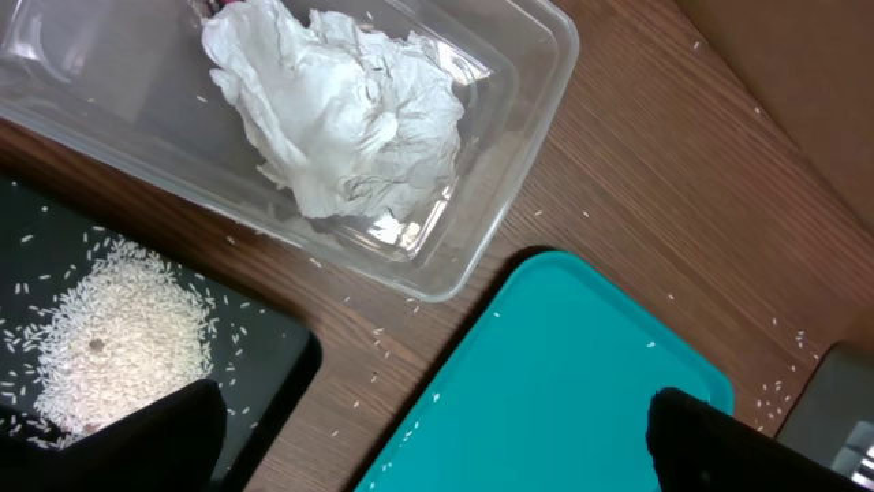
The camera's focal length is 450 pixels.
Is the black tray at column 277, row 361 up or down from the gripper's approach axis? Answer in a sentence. It's down in the gripper's frame.
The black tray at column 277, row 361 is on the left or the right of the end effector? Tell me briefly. The black tray at column 277, row 361? left.
